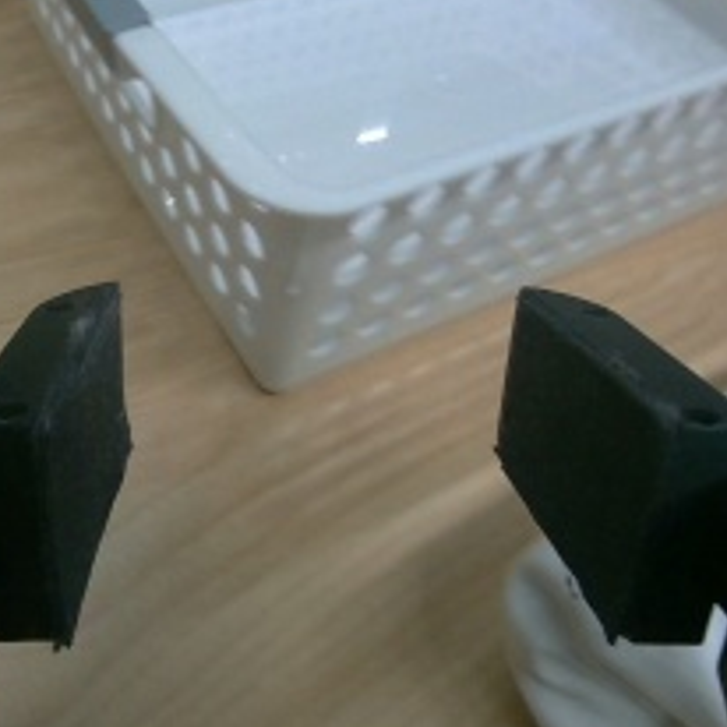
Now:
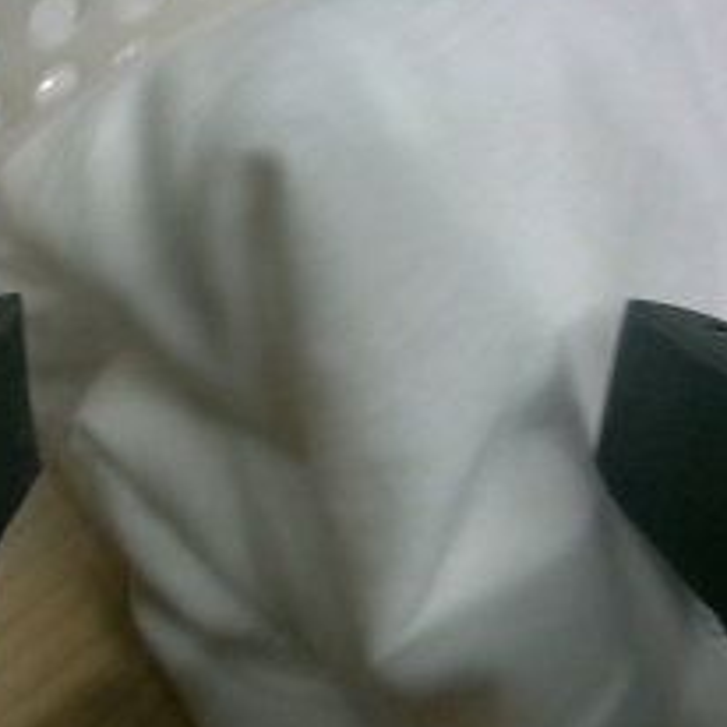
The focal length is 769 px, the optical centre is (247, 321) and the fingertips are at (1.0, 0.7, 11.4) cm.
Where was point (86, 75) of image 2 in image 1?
[454, 267]
